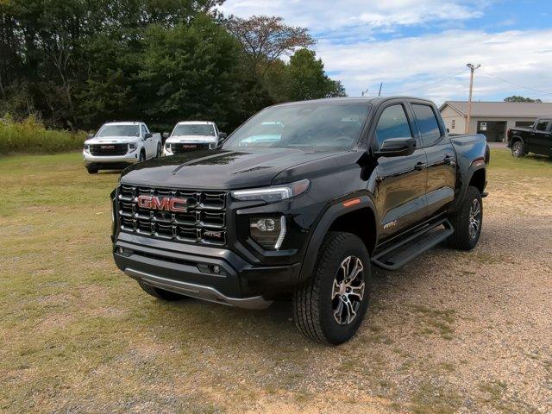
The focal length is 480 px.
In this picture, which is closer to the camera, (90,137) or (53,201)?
(53,201)

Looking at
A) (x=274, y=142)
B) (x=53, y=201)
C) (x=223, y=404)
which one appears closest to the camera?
(x=223, y=404)

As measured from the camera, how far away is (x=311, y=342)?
3.59 meters

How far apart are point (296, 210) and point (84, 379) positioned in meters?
1.77

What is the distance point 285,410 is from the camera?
2795 millimetres

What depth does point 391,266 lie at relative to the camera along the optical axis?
4.04 meters

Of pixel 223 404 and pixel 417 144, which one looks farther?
pixel 417 144

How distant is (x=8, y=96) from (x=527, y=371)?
40.9 meters

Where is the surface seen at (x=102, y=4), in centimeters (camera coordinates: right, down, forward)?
(-1425, -1658, 3916)

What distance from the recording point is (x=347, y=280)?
356cm

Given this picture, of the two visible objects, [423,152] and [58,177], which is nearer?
[423,152]

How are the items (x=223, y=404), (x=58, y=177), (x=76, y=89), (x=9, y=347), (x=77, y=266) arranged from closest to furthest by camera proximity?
(x=223, y=404)
(x=9, y=347)
(x=77, y=266)
(x=58, y=177)
(x=76, y=89)

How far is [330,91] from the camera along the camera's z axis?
7525 centimetres

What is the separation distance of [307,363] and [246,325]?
0.76 metres

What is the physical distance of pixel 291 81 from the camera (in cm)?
6341

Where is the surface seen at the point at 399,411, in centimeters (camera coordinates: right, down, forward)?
(71, 118, 276)

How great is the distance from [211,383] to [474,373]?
5.66 feet

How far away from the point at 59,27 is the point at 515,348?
134 feet

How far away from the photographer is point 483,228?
24.3ft

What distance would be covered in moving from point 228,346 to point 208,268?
31.5 inches

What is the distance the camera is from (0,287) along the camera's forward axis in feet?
15.4

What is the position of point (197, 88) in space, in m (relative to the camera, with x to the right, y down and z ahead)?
(-6.01, -9.13, 36.78)

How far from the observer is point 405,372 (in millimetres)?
3170
